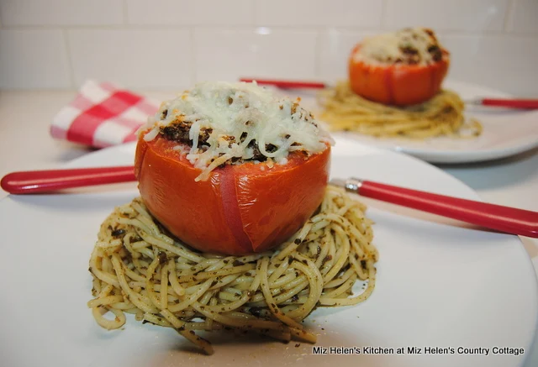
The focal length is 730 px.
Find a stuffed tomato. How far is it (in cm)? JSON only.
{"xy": [232, 167], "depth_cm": 32.3}
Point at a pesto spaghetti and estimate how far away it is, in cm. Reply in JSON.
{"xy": [231, 280], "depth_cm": 34.7}
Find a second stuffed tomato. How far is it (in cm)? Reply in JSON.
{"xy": [398, 67], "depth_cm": 54.0}
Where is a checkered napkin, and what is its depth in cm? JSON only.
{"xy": [102, 116], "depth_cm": 53.0}
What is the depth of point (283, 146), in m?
0.330
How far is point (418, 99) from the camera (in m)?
0.559
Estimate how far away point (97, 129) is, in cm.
50.6
